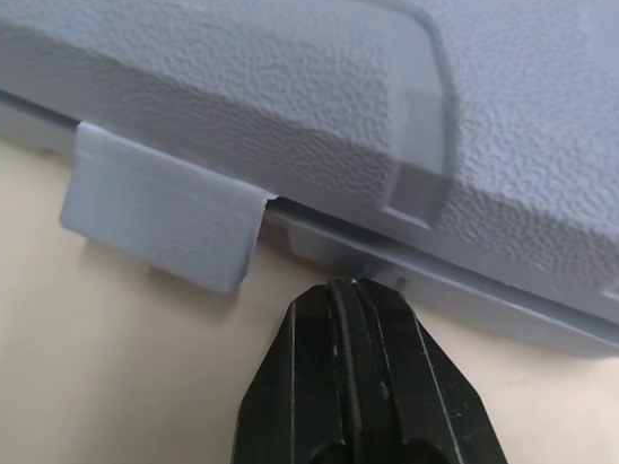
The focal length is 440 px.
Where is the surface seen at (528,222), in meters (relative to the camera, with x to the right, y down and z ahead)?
(0.032, -0.001, 0.063)

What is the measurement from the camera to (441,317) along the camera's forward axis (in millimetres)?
92

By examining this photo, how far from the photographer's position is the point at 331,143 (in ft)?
0.21

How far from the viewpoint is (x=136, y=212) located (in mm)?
82

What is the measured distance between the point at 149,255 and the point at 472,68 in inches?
2.60

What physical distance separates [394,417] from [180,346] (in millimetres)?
54

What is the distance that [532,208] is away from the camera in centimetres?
6.1

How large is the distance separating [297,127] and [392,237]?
2.6cm

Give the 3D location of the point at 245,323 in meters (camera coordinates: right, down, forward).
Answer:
(-0.014, 0.020, 0.094)

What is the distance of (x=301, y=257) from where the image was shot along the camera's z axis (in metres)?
0.09

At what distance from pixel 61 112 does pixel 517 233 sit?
0.08m

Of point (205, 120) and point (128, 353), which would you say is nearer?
point (205, 120)

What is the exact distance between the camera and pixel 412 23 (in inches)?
2.70

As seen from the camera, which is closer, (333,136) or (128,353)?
(333,136)

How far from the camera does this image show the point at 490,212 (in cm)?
6.5

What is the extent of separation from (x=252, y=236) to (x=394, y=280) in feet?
0.10

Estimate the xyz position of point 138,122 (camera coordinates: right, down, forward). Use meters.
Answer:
(-0.029, -0.018, 0.074)

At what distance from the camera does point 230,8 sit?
6.7cm

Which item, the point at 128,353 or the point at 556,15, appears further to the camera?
the point at 128,353

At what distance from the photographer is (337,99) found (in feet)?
0.21

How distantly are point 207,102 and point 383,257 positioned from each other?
0.04m
